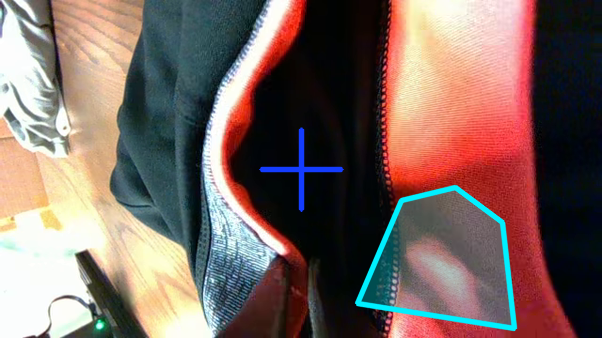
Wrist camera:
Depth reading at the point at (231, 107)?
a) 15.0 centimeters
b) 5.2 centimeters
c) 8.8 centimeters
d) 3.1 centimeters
c) 8.8 centimeters
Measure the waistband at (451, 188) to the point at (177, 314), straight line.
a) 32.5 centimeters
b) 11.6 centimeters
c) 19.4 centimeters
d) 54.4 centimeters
a) 32.5 centimeters
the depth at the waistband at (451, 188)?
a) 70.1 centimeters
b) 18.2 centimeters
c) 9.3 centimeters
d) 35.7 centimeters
c) 9.3 centimeters
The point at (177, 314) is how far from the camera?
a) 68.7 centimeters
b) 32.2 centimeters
b) 32.2 centimeters
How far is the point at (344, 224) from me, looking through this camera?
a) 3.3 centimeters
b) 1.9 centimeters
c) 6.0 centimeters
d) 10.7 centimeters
d) 10.7 centimeters
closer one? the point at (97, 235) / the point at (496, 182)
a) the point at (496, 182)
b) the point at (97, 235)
a) the point at (496, 182)
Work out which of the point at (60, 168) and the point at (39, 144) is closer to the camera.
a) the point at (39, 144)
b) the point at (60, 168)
a) the point at (39, 144)
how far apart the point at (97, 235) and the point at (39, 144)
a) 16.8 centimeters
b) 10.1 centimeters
a) 16.8 centimeters
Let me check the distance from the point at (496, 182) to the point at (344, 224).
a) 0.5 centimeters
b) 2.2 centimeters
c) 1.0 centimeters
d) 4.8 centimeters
d) 4.8 centimeters
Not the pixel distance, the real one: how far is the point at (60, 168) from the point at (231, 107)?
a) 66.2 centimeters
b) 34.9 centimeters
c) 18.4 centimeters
a) 66.2 centimeters
